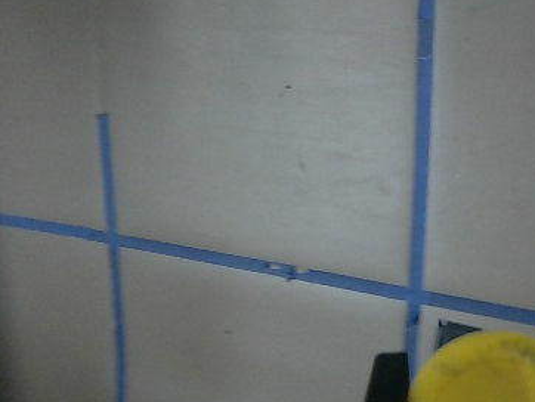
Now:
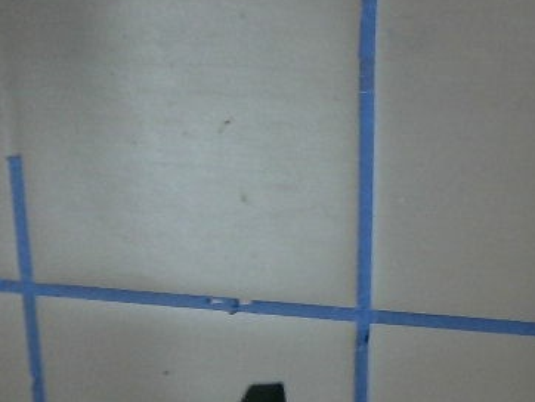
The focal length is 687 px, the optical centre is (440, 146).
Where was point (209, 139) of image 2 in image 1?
[270, 103]
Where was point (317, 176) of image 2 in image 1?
[372, 146]
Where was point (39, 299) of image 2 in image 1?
[121, 250]
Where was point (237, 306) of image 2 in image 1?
[293, 274]
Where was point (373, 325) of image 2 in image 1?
[424, 307]
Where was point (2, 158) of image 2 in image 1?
[92, 115]
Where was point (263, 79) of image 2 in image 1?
[322, 42]
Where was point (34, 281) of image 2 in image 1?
[118, 233]
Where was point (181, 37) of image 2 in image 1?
out of view
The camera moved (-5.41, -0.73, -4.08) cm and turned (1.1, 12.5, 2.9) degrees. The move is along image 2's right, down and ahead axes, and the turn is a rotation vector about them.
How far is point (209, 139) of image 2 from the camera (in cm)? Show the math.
Match in image 1: (270, 103)
Lens distortion: small
With the camera's turn undone = (270, 103) rotated by (-1.1, -12.5, -2.9) degrees = (97, 127)
Disparity in x = 97 - 209 = -112 px
Pixels from centre = 97 - 440 = -343 px
Depth = (focal length * move right - pixels from centre * move ahead) / disparity = (687 * (-5.41) - (-343) * (-4.08)) / (-112) = (-3716.67 - 1399.44) / (-112) = -5116.11 / (-112) = 45.7 cm
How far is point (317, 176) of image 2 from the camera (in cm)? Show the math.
Match in image 1: (372, 146)
Lens distortion: small
With the camera's turn undone = (372, 146) rotated by (-1.1, -12.5, -2.9) degrees = (215, 167)
Disparity in x = 215 - 317 = -102 px
Pixels from centre = 215 - 440 = -225 px
Depth = (focal length * move right - pixels from centre * move ahead) / disparity = (687 * (-5.41) - (-225) * (-4.08)) / (-102) = (-3716.67 - 918) / (-102) = -4634.67 / (-102) = 45.4 cm
